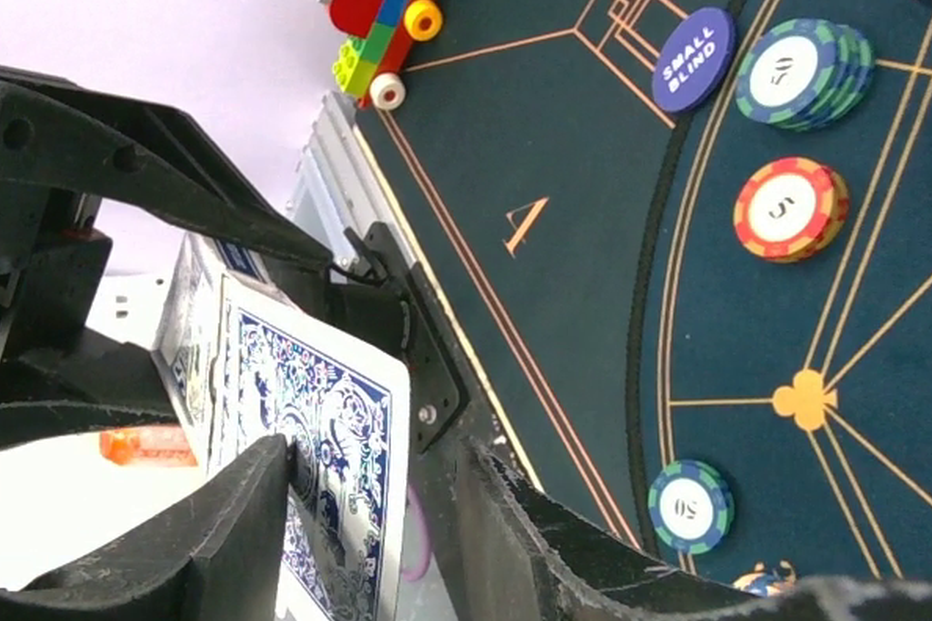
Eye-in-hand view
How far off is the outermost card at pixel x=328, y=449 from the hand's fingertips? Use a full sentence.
Distance from the claw tips to the outermost card at pixel x=328, y=449 is estimated at 2 cm.

